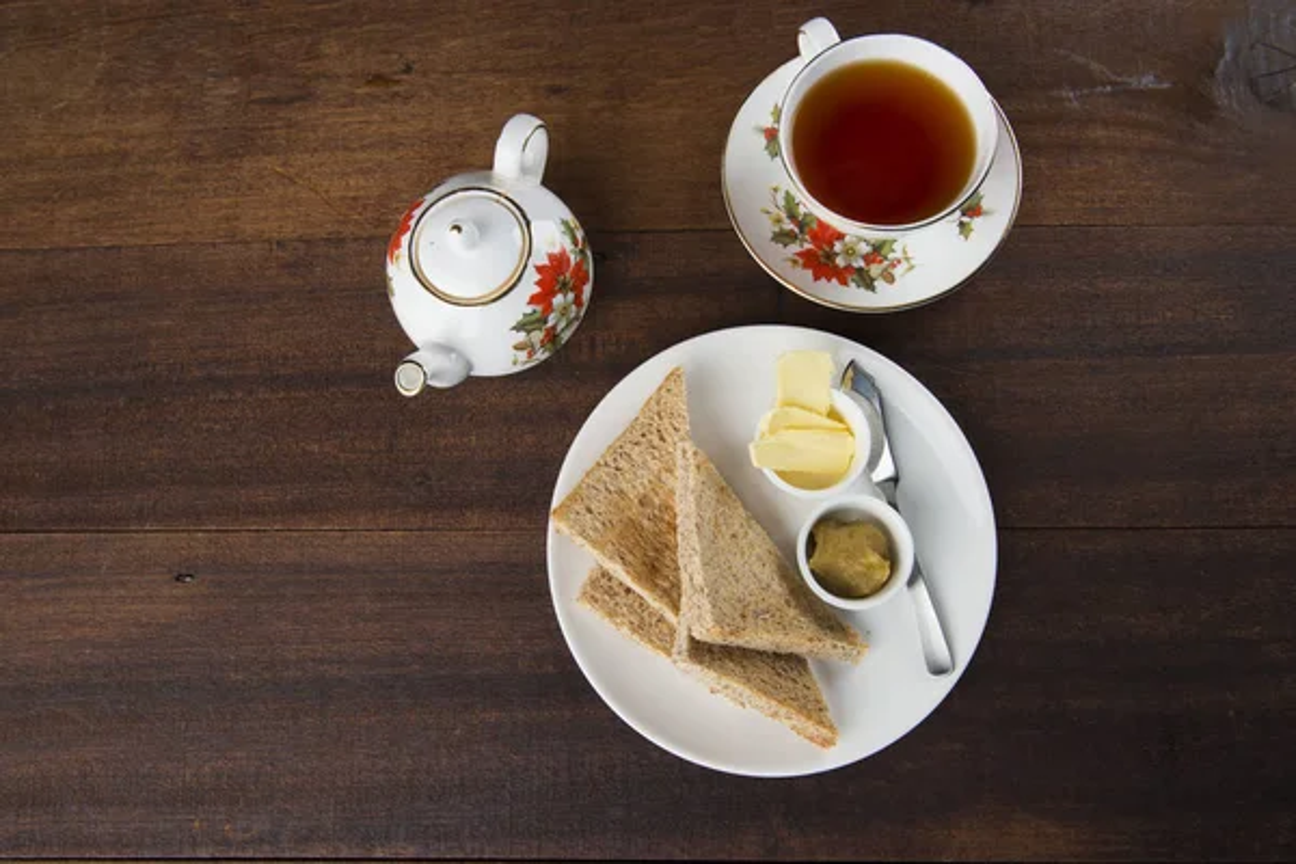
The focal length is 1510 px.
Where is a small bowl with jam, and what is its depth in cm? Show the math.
Position in the image: (856, 551)
Edges: (798, 541), (912, 562)
Size in the image = sqrt((912 - 798)^2 + (562 - 541)^2) = 116 px
True size: about 5.8 cm
Depth = focal length * true size / size in the image = 1510 * 5.8 / 116 = 75.5 cm
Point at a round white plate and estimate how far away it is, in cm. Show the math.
Position in the image: (886, 629)
Edges: (761, 772), (821, 335)
Size in the image = sqrt((821 - 761)^2 + (772 - 335)^2) = 441 px
True size: about 22.4 cm
Depth = focal length * true size / size in the image = 1510 * 22.4 / 441 = 76.7 cm
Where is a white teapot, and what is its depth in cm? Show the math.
Position in the image: (489, 268)
Edges: (441, 385), (543, 124)
Size in the image = sqrt((543 - 441)^2 + (385 - 124)^2) = 280 px
True size: about 13.3 cm
Depth = focal length * true size / size in the image = 1510 * 13.3 / 280 = 71.7 cm
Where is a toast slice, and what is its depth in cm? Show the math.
Position in the image: (720, 664)
Edges: (582, 586), (837, 731)
Size in the image = sqrt((837 - 582)^2 + (731 - 586)^2) = 293 px
True size: about 14.5 cm
Depth = focal length * true size / size in the image = 1510 * 14.5 / 293 = 74.7 cm
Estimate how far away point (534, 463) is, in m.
0.814
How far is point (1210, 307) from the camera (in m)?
0.804
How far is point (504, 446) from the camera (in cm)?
81.5
